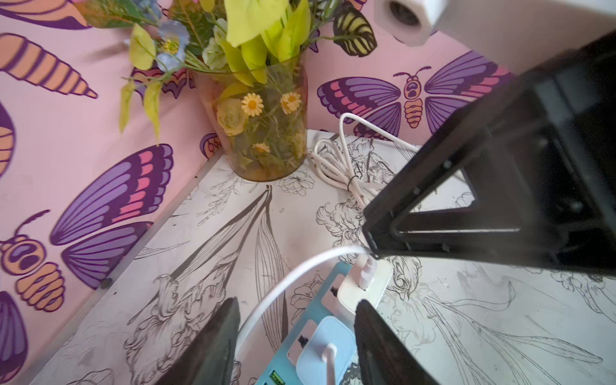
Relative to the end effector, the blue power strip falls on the left.
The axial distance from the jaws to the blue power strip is 31 mm.
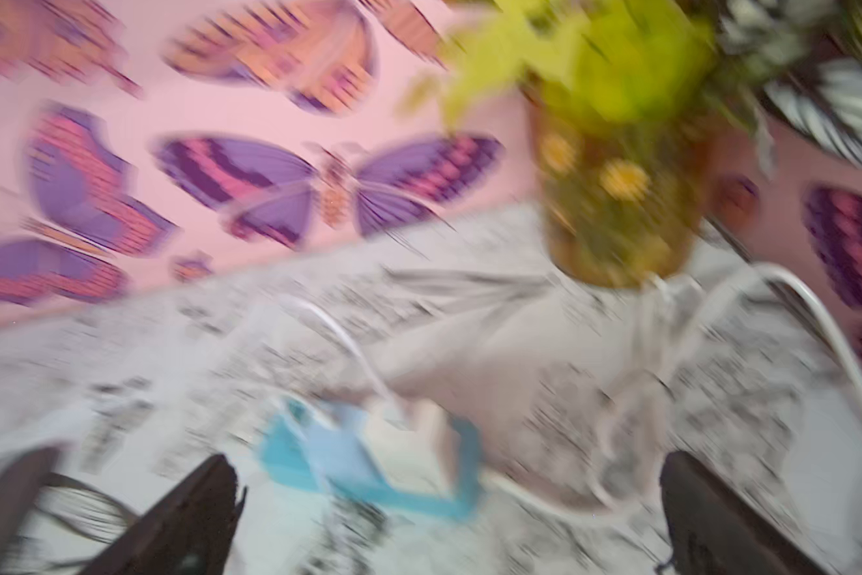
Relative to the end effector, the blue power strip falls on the left.
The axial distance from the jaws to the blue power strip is 120 mm.
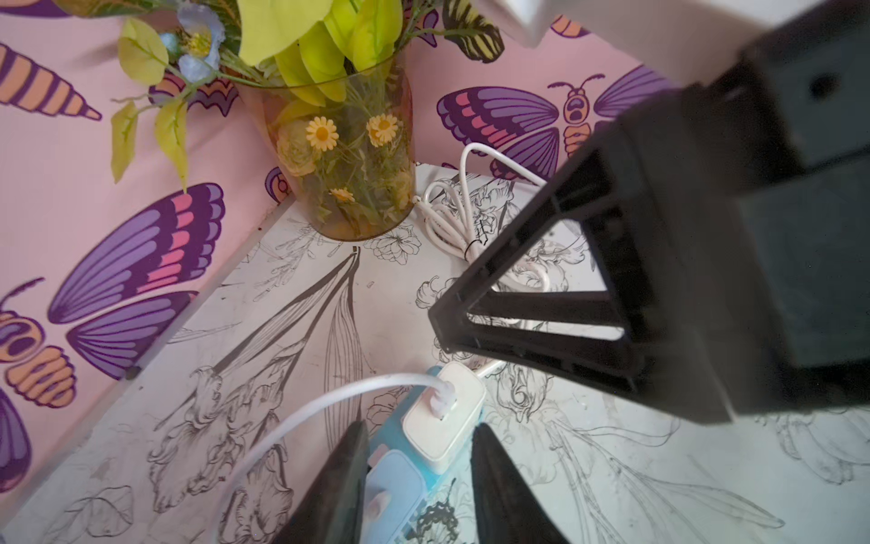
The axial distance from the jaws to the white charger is 38 mm.
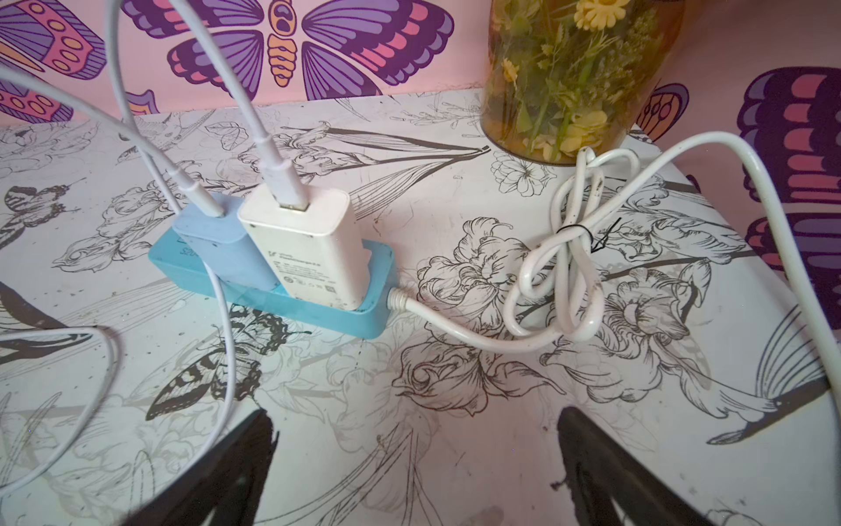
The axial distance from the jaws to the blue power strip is 106 mm.
